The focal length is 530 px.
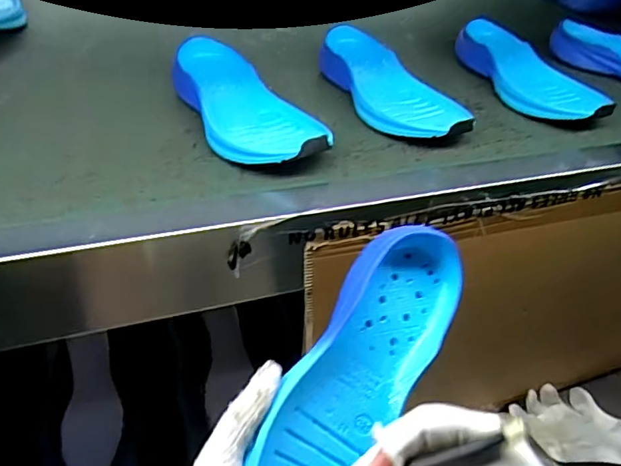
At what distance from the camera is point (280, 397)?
13.90 inches

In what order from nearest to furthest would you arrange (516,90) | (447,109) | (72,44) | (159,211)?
1. (159,211)
2. (447,109)
3. (516,90)
4. (72,44)

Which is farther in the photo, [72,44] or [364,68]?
[72,44]

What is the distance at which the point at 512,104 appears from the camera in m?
0.658

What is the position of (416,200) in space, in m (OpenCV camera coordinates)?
(0.099, -0.031, 0.490)

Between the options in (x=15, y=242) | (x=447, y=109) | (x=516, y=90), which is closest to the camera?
(x=15, y=242)

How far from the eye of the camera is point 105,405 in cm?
79.9

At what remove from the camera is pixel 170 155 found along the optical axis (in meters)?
0.531

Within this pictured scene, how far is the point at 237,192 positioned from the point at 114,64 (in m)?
0.331

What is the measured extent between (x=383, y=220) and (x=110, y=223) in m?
0.234

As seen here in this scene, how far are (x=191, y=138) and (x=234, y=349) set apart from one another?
0.425 metres

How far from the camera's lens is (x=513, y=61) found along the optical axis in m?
0.721

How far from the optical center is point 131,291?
0.903 m

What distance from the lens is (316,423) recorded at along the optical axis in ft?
1.195

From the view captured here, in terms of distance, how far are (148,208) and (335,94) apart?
0.303 metres

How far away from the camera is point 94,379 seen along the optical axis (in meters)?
0.812

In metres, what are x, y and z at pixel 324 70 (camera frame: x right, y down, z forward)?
(0.019, -0.214, 0.702)

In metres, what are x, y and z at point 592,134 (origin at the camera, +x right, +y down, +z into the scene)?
(0.337, -0.117, 0.619)

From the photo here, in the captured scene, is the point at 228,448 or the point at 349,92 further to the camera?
the point at 349,92

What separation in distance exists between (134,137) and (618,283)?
70.3 cm

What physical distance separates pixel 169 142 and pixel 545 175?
0.379m

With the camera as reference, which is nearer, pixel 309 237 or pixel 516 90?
pixel 309 237

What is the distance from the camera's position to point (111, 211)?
0.458 m
